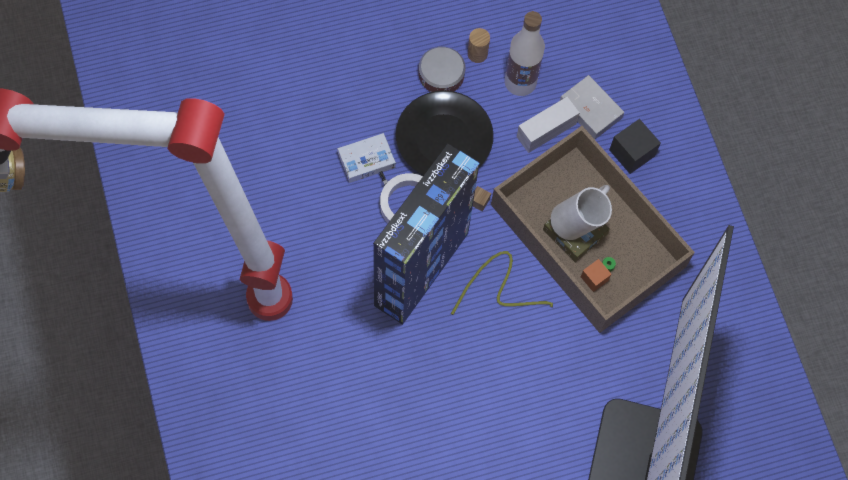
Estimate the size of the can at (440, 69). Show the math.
Real size ≈ 8.2 cm
Opposite edges: (419, 69), (464, 69)
Size in pixels = 464 − 419 = 45 px
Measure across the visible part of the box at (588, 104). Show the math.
Real size ≈ 10.2 cm
Opposite edges: (572, 87), (610, 127)
Size in pixels = √((610 − 572)² + (127 − 87)²) = 55 px
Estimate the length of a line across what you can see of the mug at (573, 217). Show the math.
Real size ≈ 10.6 cm
Opposite edges: (553, 228), (608, 199)
Size in pixels = √((608 − 553)² + (228 − 199)²) = 62 px
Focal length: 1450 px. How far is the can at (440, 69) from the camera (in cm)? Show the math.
Depth = focal length × real size ÷ size in pixels = 1450 × 8.2 ÷ 45 = 264.2 cm
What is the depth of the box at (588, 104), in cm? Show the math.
Depth = focal length × real size ÷ size in pixels = 1450 × 10.2 ÷ 55 = 268.9 cm
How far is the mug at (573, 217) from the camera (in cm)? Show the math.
Depth = focal length × real size ÷ size in pixels = 1450 × 10.6 ÷ 62 = 247.9 cm
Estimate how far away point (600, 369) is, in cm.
246.8
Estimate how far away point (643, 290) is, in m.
2.442
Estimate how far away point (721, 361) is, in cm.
247.9
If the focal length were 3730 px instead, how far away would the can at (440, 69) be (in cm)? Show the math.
Depth = focal length × real size ÷ size in pixels = 3730 × 8.2 ÷ 45 = 679.7 cm
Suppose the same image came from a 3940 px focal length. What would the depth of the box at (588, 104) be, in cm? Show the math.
Depth = focal length × real size ÷ size in pixels = 3940 × 10.2 ÷ 55 = 730.7 cm
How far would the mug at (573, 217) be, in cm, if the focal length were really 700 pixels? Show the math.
Depth = focal length × real size ÷ size in pixels = 700 × 10.6 ÷ 62 = 119.7 cm
